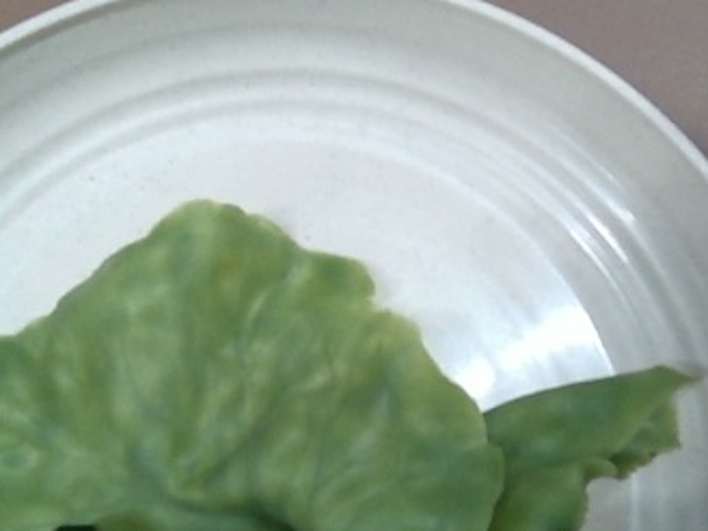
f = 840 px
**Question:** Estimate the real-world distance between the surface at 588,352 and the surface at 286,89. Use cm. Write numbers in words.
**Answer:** Nine centimetres.

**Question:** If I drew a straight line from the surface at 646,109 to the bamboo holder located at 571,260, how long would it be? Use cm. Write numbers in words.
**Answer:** Not in this picture.

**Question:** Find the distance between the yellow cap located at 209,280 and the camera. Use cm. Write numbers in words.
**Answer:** Not found.

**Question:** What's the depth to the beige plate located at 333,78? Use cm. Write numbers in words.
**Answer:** Nineteen centimetres.

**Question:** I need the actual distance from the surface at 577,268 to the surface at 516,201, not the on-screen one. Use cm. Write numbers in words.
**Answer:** Two centimetres.

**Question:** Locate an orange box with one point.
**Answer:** Orange box not visible.

